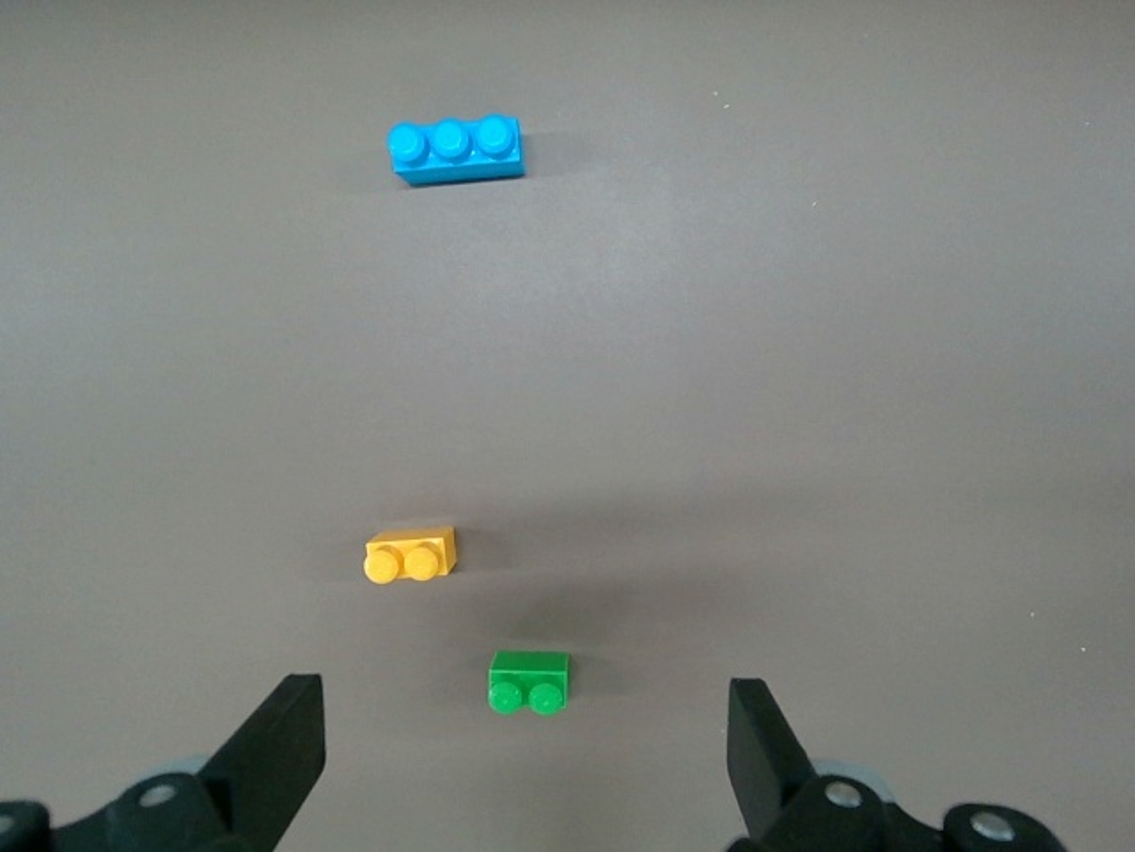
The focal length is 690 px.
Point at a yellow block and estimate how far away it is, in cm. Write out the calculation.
Position in the image: (399, 554)
Endpoints: (366, 559), (455, 551)
Span in the image = √((455 − 366)² + (559 − 551)²) = 89 px
Actual span ≈ 6.8 cm
Depth = focal length × actual span / span in the image = 690 × 6.8 / 89 = 52.7 cm
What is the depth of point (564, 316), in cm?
55.1
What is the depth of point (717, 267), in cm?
54.2
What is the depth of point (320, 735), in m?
0.186
